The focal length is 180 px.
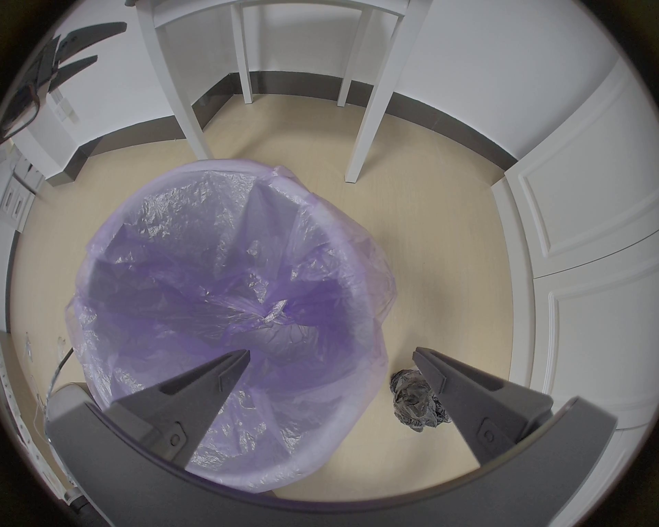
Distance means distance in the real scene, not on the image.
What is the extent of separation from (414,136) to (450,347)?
0.675 meters

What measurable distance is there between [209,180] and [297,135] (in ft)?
1.471

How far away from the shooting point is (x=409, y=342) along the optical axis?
0.335 m

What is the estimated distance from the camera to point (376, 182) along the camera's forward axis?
42.7 cm

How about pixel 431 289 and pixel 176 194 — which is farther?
pixel 431 289

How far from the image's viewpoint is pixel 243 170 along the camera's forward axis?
4.17 inches

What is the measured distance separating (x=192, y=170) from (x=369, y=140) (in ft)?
1.008

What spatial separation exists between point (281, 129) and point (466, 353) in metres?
0.789

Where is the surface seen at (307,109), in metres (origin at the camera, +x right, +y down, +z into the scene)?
(-0.071, -0.517, 0.478)

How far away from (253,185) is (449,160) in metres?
0.718

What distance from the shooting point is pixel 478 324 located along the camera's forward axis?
0.368 m

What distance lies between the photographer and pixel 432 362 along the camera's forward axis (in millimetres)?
72

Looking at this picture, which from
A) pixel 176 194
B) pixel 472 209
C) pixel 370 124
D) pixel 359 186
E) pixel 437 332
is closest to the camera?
pixel 176 194

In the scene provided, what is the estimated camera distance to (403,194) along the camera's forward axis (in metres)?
0.430

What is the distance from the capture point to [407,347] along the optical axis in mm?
332

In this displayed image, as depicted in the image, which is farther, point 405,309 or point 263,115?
point 263,115

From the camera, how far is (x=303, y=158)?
0.415m

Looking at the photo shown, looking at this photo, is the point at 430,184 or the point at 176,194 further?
the point at 430,184

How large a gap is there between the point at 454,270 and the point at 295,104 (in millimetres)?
716

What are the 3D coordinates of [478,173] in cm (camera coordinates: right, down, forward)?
(60.7, -36.4, 53.8)

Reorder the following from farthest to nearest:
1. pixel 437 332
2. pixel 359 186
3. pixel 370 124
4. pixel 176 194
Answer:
pixel 359 186 → pixel 437 332 → pixel 370 124 → pixel 176 194

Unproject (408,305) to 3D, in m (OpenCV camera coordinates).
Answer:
(0.169, 0.089, 0.355)

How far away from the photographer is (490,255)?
433 millimetres
